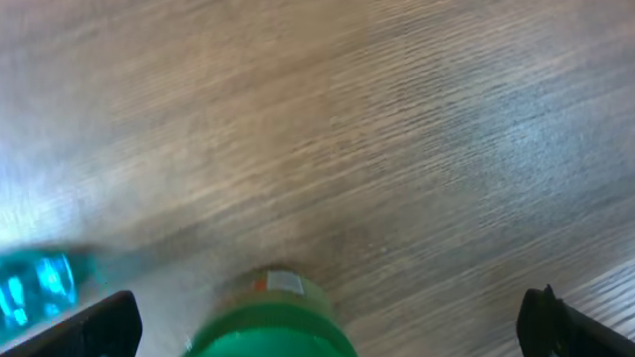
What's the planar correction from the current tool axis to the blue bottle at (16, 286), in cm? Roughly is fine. It's 13 cm left and 4 cm down.
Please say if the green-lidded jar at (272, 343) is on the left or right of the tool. From what I can see, left.
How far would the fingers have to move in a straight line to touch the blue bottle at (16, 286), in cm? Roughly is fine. Distance is 14 cm.
